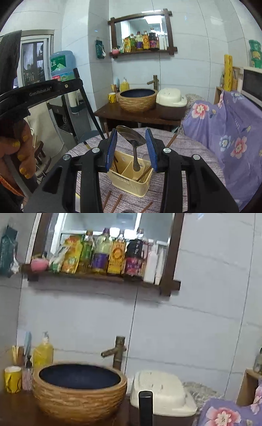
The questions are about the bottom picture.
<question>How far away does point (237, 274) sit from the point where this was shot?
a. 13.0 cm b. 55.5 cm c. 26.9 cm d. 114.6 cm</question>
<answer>d</answer>
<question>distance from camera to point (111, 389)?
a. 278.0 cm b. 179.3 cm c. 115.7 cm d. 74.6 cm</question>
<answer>d</answer>
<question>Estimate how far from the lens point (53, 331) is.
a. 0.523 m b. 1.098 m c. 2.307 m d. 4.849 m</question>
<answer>b</answer>
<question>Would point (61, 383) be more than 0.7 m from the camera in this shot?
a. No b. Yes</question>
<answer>b</answer>
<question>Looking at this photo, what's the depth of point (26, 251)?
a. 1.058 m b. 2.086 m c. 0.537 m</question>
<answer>a</answer>
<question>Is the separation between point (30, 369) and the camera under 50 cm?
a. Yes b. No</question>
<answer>b</answer>
